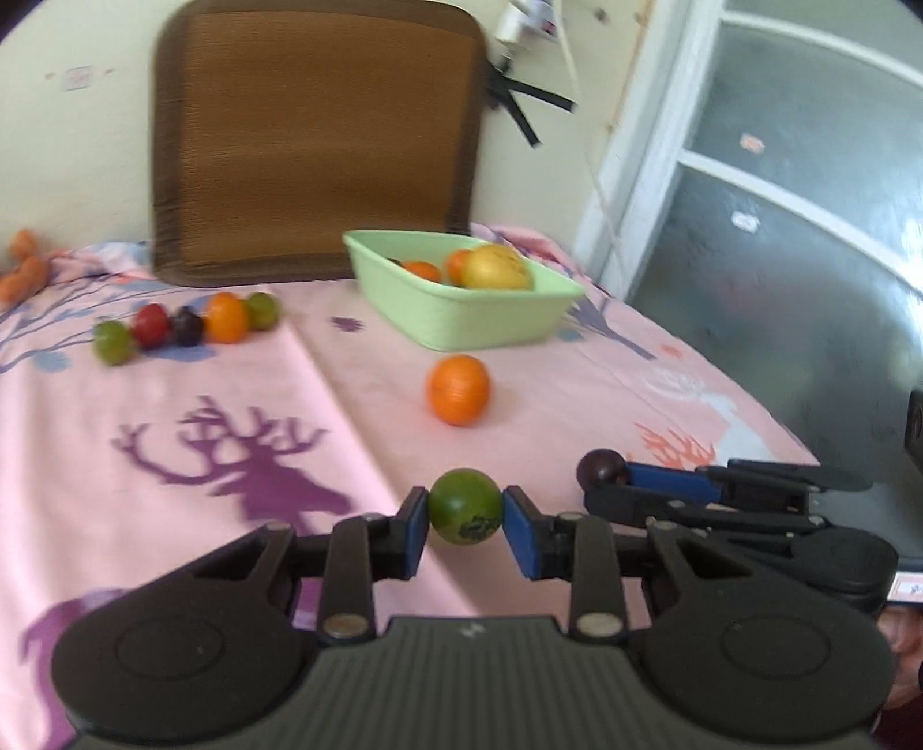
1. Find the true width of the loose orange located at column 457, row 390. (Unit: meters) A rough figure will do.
0.04 meters
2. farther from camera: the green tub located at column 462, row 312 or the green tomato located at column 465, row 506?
the green tub
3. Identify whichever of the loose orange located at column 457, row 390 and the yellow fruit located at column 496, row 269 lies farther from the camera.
the yellow fruit
